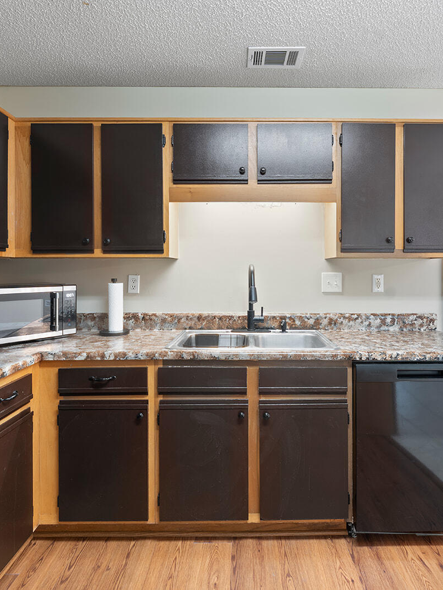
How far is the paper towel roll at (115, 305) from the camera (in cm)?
198.5
